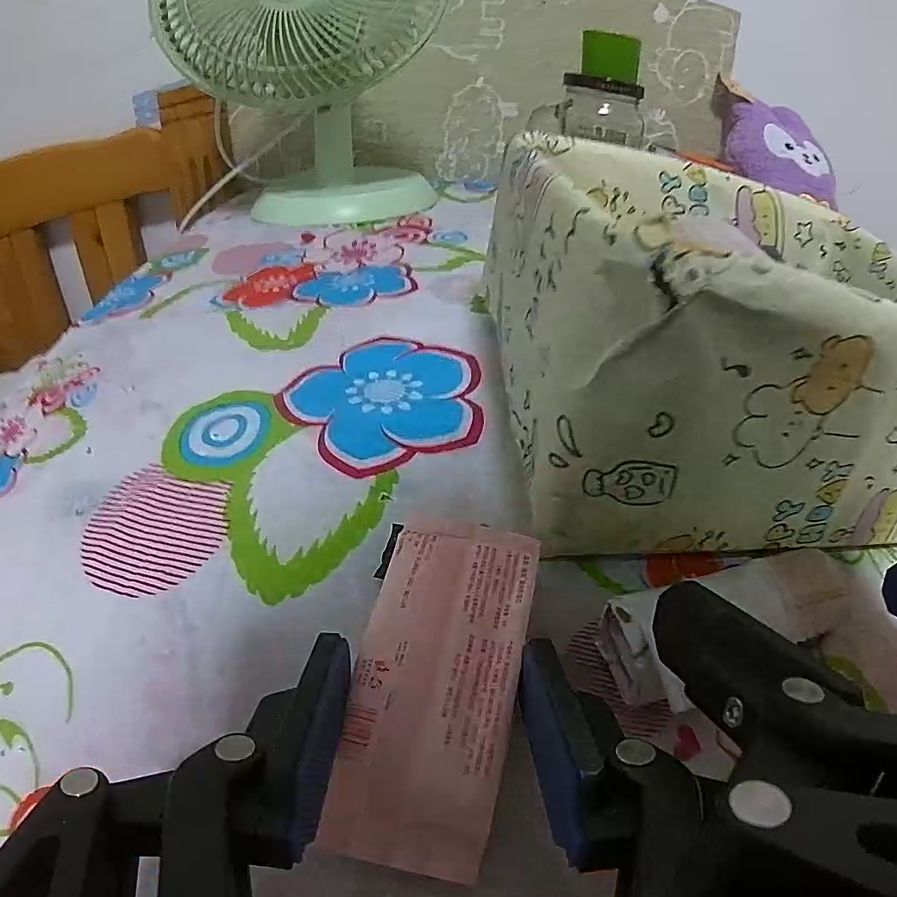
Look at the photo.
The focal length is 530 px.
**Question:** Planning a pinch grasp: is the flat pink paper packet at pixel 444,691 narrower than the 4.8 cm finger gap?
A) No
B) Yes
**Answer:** B

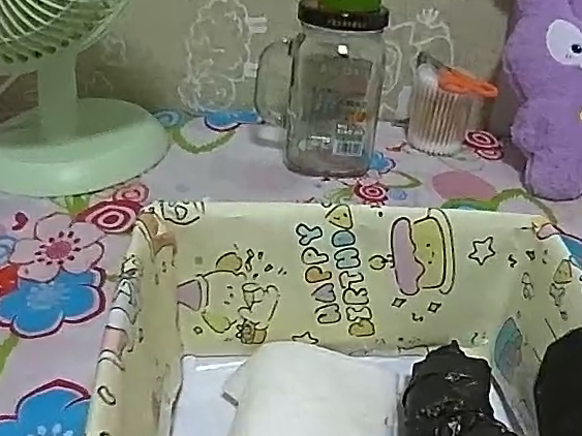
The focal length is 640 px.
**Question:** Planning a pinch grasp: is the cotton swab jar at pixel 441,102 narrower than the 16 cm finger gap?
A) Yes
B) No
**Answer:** A

